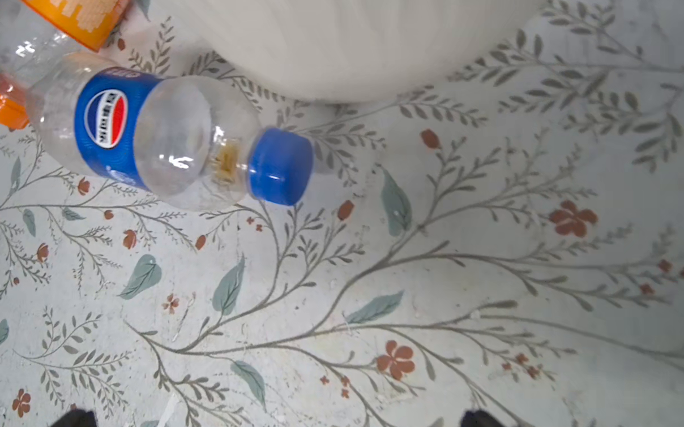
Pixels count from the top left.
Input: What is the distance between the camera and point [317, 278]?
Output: 19.0cm
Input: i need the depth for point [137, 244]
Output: 21.7cm
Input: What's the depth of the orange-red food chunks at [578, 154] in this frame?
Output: The camera can't see the orange-red food chunks from here.
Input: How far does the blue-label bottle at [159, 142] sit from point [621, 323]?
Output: 19.5cm
